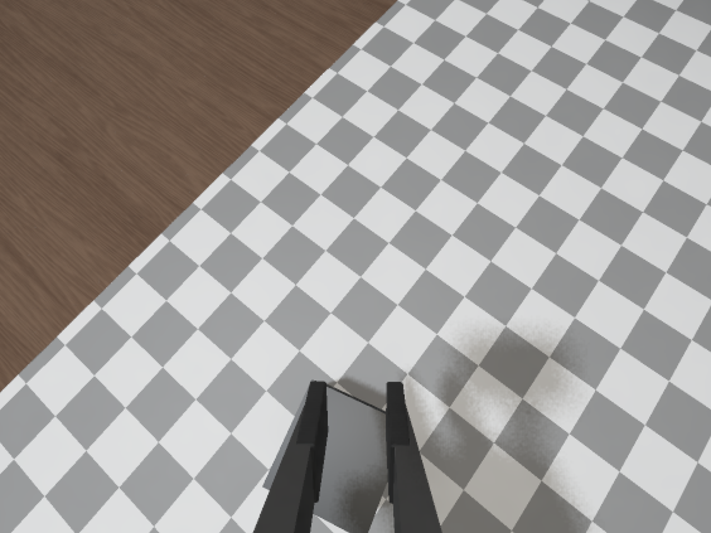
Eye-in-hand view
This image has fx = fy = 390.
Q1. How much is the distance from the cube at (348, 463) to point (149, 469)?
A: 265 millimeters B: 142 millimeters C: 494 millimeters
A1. B

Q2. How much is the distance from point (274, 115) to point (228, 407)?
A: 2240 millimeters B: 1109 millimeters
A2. B

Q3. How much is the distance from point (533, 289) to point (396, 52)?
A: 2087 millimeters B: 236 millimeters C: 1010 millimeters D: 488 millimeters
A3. B

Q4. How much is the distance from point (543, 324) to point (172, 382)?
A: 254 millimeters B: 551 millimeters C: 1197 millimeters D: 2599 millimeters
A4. A

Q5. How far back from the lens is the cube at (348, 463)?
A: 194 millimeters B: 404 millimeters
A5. A

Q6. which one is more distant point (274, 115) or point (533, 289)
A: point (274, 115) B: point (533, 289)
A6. A

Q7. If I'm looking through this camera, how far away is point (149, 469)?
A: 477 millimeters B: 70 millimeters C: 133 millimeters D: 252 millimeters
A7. D

